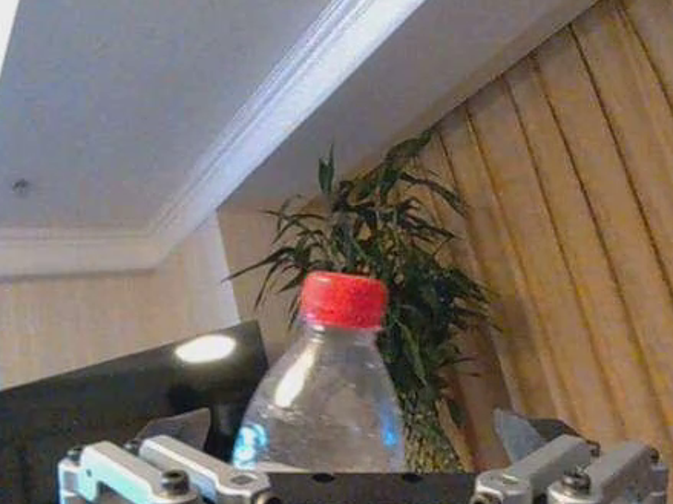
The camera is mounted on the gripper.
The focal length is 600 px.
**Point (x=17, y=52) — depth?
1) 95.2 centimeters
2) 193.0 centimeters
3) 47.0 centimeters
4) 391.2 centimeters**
2)

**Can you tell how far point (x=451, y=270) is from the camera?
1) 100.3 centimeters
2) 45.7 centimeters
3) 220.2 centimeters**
3)

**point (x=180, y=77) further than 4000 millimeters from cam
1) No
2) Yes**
1)

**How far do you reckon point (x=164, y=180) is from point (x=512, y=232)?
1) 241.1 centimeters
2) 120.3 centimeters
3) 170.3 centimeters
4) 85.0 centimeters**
3)

